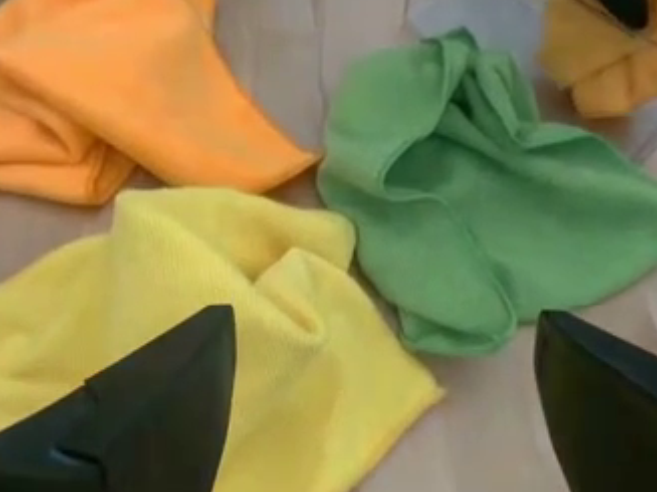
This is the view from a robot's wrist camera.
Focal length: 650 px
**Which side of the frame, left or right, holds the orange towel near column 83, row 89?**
Left.

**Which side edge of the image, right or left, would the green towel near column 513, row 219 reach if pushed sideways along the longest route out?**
Left.

